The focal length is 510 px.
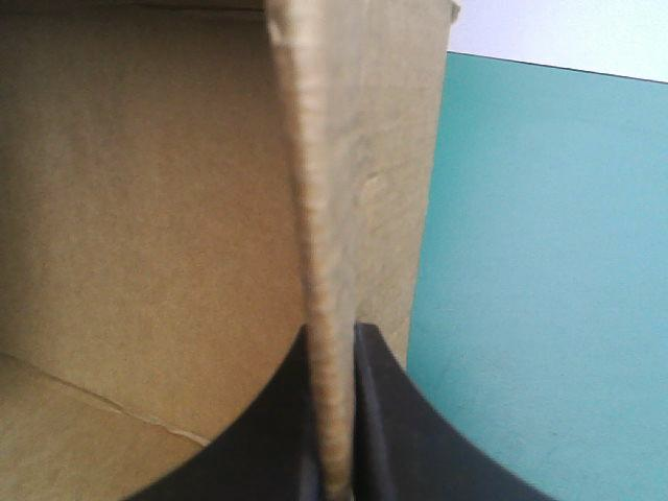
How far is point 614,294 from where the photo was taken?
1.243ft

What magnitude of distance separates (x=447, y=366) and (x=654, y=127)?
0.267 meters

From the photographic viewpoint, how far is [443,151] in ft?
1.537

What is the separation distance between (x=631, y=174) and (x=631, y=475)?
225 mm

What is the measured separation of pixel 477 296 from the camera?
0.401 m

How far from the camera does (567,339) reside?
1.221 ft

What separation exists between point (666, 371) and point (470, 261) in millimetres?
148

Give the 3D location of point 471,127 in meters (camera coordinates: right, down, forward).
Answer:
(0.127, -0.090, 0.474)

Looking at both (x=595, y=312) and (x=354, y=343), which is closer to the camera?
(x=354, y=343)

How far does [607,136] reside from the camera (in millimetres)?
440

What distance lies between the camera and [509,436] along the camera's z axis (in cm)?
35.3

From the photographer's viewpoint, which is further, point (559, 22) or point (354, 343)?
point (559, 22)

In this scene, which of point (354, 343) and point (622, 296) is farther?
point (622, 296)

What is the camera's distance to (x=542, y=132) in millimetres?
456

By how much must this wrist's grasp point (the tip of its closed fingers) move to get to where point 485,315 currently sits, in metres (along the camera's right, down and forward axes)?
(0.115, 0.036, 0.270)

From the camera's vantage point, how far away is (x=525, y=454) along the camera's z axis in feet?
1.136

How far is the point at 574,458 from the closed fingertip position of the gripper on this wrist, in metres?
0.292

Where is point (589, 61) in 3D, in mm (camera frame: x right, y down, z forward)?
(236, -152, 479)

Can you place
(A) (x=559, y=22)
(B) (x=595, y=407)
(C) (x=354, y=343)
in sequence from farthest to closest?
(A) (x=559, y=22)
(B) (x=595, y=407)
(C) (x=354, y=343)

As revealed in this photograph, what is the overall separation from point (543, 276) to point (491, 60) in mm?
227

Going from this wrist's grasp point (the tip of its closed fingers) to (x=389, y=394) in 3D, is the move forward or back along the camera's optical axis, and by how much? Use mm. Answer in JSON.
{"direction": "back", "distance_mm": 35}

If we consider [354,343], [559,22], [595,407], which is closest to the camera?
[354,343]

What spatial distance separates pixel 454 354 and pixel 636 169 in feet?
0.697

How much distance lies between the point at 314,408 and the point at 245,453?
17 millimetres

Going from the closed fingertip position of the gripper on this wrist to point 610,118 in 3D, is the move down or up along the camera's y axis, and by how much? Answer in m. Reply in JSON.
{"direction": "up", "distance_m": 0.125}

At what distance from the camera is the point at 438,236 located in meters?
0.429

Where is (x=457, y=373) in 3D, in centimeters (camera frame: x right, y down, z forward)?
(9.1, 10.8, 37.9)
